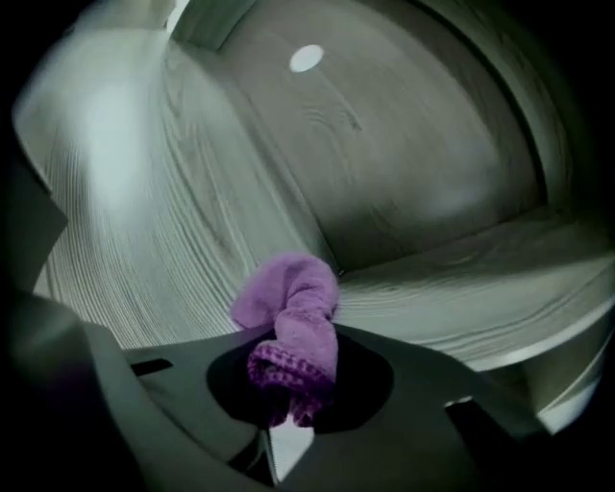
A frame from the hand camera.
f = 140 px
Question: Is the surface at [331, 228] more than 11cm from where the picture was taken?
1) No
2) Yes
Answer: 2

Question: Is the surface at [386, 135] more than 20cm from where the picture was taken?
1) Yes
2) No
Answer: 2

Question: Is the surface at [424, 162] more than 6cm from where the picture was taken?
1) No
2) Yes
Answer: 2

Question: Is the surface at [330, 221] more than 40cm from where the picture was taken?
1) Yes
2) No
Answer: 2

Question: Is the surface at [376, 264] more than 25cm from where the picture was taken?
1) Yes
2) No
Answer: 2

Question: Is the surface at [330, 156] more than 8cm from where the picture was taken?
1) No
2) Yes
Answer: 2

